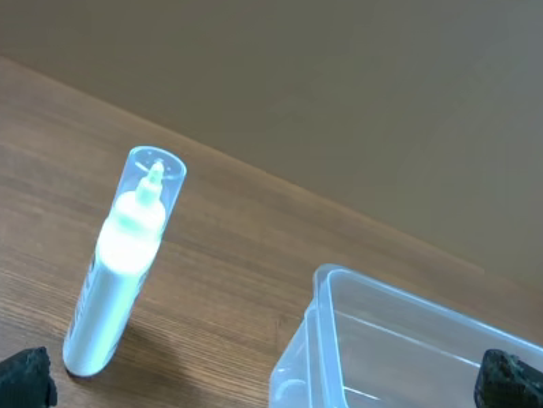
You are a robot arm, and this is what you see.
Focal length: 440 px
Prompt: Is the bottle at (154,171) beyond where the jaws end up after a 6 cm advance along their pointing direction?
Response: Yes.

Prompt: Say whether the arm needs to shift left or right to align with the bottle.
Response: Left.

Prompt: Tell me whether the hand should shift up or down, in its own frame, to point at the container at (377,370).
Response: Down.

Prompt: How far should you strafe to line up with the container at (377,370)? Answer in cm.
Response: Right: 7.8 cm.

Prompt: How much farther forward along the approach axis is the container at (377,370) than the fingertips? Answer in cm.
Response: 16.2 cm.

